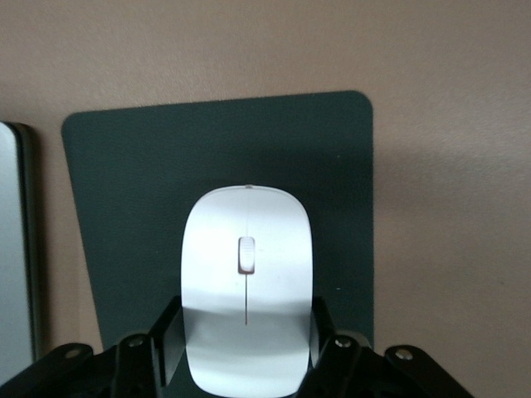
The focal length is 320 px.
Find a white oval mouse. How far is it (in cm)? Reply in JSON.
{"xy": [246, 261], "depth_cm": 14.3}
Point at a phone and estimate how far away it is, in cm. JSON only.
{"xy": [19, 296], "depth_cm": 17.4}
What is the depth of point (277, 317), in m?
0.15
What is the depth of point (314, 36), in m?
0.16
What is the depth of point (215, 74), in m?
0.16
